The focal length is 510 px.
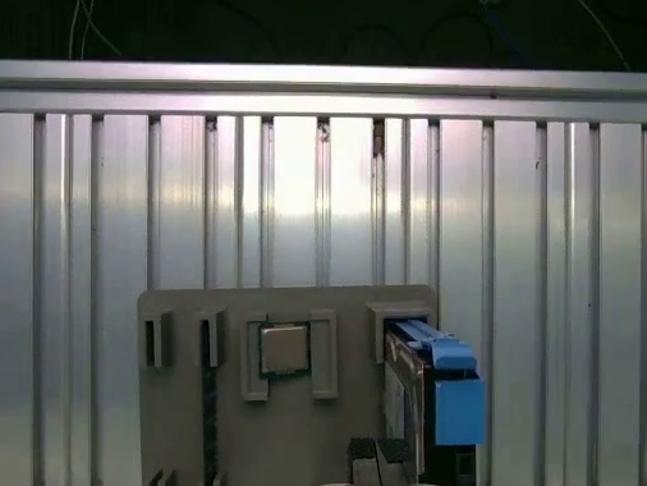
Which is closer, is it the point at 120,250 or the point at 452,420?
the point at 452,420

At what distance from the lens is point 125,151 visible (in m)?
0.37

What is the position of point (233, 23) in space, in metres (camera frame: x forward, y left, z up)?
(1.212, 0.209, 0.511)

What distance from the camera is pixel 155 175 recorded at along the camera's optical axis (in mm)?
370

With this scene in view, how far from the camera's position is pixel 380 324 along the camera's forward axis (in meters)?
0.32

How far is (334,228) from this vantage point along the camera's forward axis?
36.5 cm

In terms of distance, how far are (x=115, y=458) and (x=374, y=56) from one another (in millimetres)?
1073

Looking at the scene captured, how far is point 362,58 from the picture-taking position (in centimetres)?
121.1

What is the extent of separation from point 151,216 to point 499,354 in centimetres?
27.1

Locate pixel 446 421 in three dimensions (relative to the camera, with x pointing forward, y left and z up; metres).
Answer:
(0.200, -0.050, -0.072)

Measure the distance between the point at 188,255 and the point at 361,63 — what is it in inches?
38.19

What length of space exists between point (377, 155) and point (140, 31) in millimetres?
1048

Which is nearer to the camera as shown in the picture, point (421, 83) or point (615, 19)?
point (421, 83)

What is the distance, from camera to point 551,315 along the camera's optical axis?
36.4 cm

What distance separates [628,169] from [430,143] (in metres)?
0.15

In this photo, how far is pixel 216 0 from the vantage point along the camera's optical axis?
121.4 centimetres

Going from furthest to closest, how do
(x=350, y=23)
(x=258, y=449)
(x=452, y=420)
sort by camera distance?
(x=350, y=23) → (x=258, y=449) → (x=452, y=420)

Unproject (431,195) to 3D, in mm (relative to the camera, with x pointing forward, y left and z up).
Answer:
(369, -79, 35)

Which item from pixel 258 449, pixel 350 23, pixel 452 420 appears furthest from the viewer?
pixel 350 23

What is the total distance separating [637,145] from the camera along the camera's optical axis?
36.9 centimetres

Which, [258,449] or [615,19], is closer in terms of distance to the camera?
[258,449]

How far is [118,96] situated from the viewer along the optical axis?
36.9cm

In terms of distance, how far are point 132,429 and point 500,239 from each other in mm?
297
